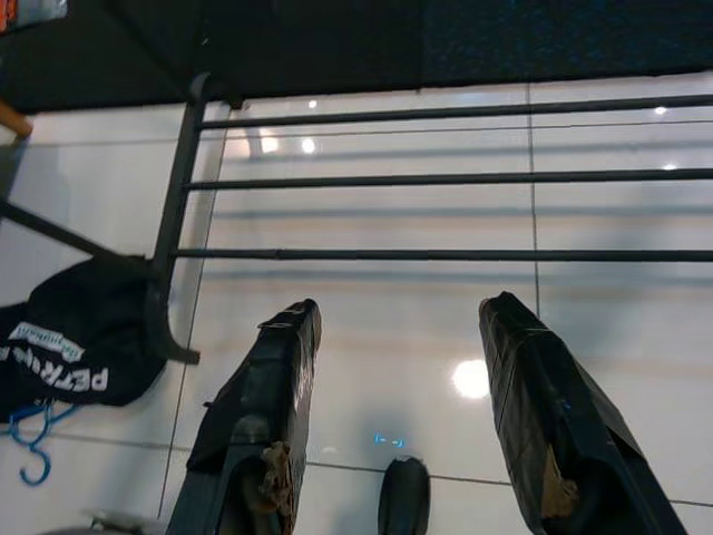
* **camera depth of pixel x=538, y=396:** 7.1 centimeters
* **depth to pixel x=393, y=451:** 64.5 centimeters
* **depth excess of pixel x=127, y=154 over pixel x=69, y=453:** 12.7 centimeters
* **distance between pixel x=127, y=154 and pixel x=383, y=104:** 50.7 centimeters
